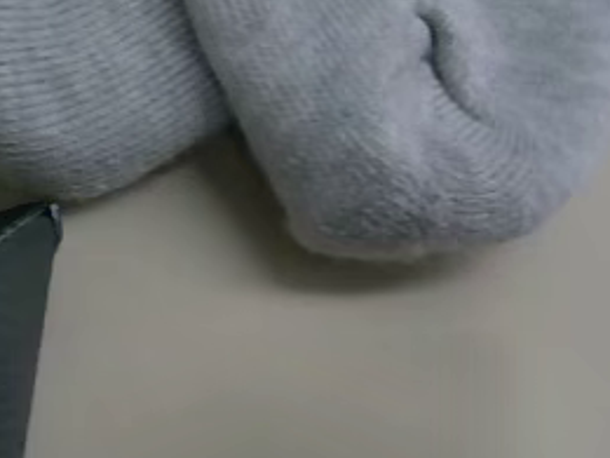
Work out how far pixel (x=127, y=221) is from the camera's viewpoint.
about 10.1 centimeters
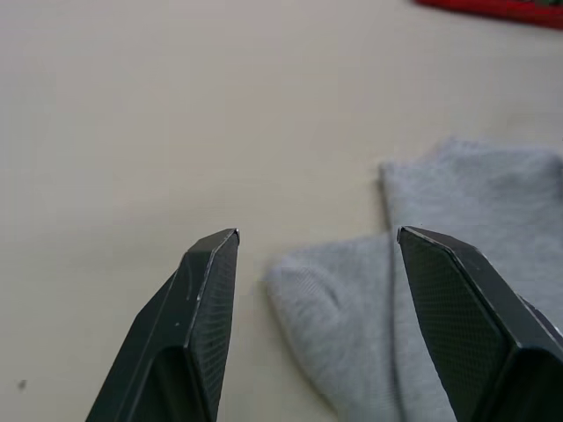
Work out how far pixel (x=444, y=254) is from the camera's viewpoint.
about 7.4 centimeters
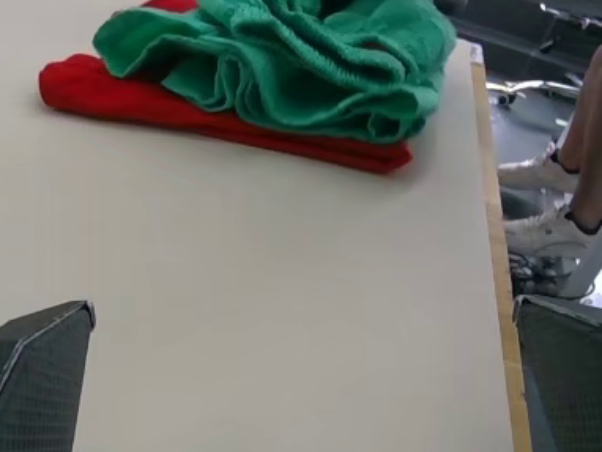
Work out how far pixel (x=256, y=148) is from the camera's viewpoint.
about 38.2 centimeters
